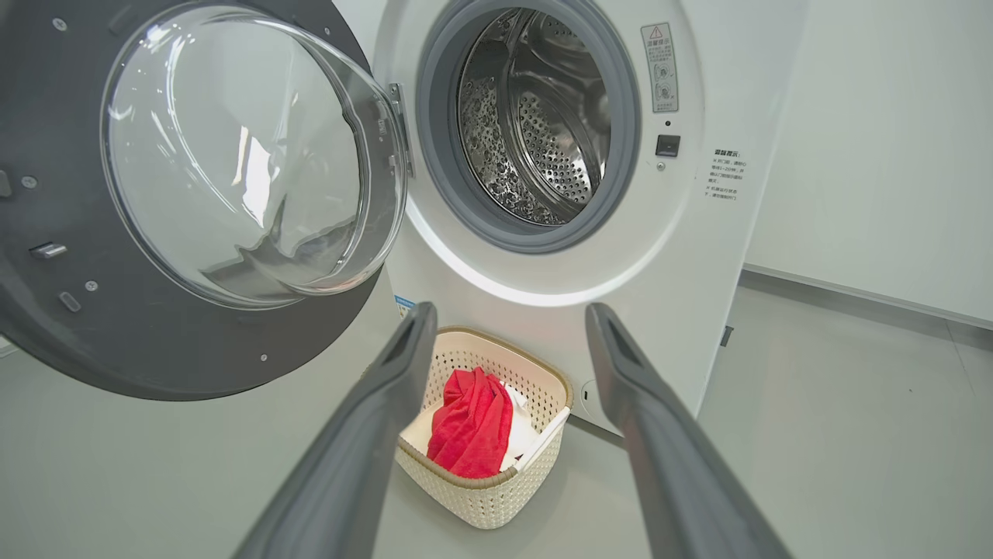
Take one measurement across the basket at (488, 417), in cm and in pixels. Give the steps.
Real size ≈ 24.0 cm
Endpoints: (454, 513), (514, 350)
Apparent size = sqrt((514 - 454)^2 + (513 - 350)^2) = 174 px
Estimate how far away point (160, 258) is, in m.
0.284
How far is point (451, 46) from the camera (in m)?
0.433
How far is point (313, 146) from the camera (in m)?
0.383
